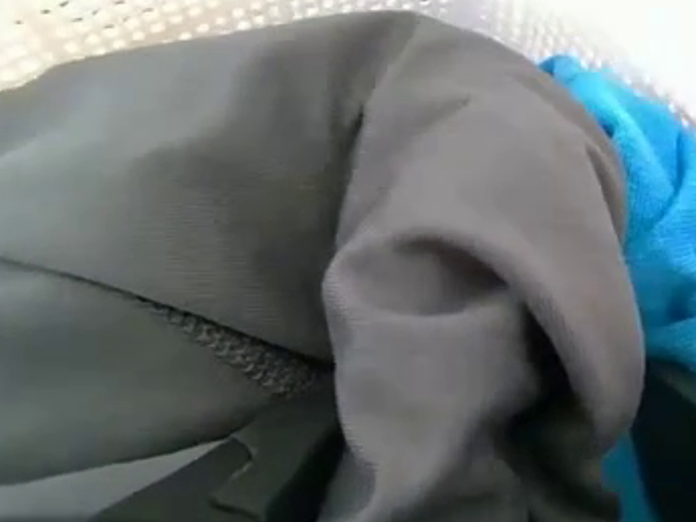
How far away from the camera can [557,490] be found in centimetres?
7.7

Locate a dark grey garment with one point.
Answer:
(214, 275)

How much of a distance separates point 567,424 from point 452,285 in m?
0.022

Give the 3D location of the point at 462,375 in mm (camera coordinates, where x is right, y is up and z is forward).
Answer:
(12, -12, 70)

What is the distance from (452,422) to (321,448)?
1.5 cm

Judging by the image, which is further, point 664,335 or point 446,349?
point 664,335

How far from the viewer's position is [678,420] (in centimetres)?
8.4

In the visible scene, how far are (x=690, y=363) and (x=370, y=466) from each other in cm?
5.1

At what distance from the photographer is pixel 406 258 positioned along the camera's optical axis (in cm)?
7.5

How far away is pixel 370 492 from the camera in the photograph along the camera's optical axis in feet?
0.223

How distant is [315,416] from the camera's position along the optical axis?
0.265 feet

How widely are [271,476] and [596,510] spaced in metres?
0.040

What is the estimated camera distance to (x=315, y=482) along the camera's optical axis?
71 millimetres

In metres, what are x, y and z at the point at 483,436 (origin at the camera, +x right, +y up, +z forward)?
(0.015, -0.019, 0.071)

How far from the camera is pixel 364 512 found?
0.067 m

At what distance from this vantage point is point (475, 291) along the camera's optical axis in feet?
0.244
